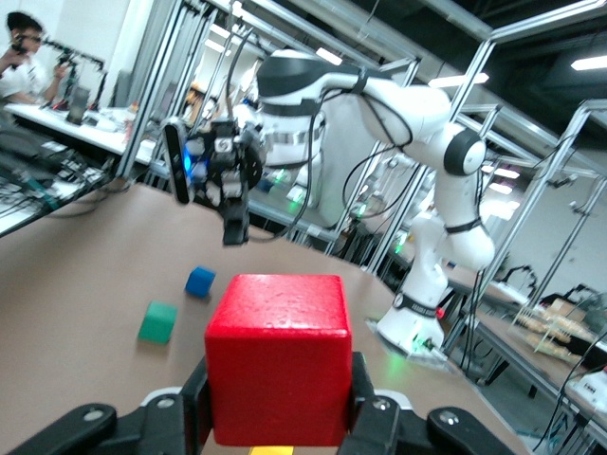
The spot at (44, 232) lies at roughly 32.0 inches from the camera.
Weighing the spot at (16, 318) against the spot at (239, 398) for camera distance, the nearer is the spot at (239, 398).
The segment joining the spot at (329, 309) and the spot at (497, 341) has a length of 71.2 inches.
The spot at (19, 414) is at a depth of 16.4 inches.
